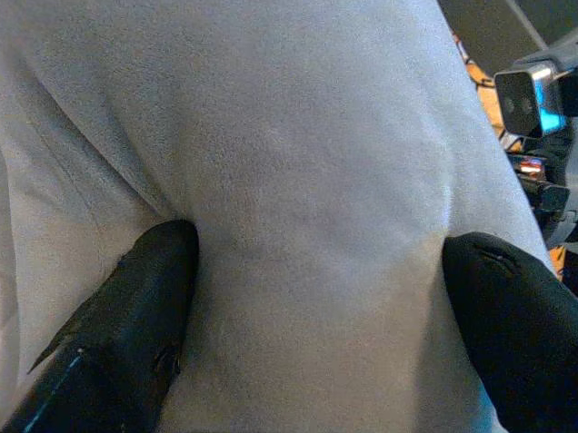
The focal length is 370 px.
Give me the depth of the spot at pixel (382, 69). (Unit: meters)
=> 0.099 m.
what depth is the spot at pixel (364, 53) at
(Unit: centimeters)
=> 9.2 cm.
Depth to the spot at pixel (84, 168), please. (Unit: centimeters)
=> 9.3 cm.
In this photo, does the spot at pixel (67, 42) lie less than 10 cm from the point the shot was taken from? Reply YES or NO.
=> YES.
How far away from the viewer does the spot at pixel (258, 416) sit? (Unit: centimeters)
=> 8.0 cm.
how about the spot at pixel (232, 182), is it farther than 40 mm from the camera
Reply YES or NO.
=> YES.
